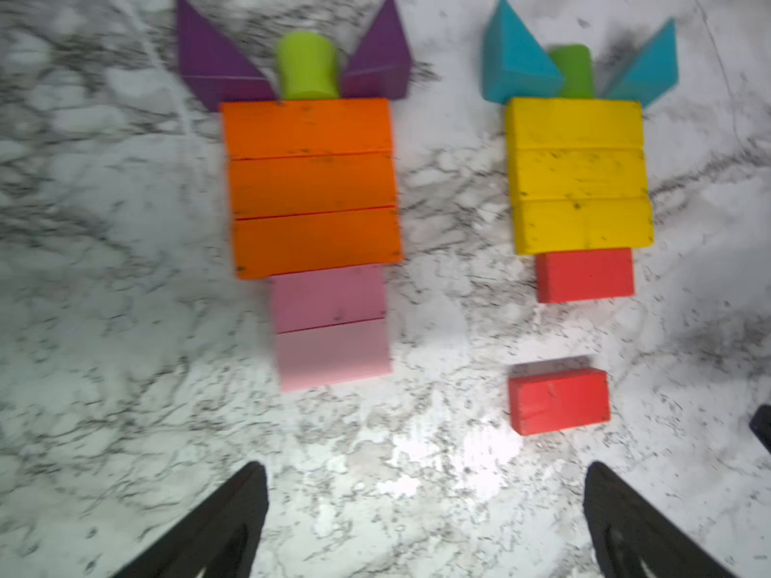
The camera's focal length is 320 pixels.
> How long is the red block at <554, 402> in actual size? Give it in metres. Roughly is fine.
About 0.06m.
> From this vantage point, how far off is the purple triangle at <375, 77>? Give it in metres. Roughly is fine.
0.17m or so.
> Depth reading at the red block at <554, 402>? Give it in metres. Roughly is fine.
Close to 0.19m.
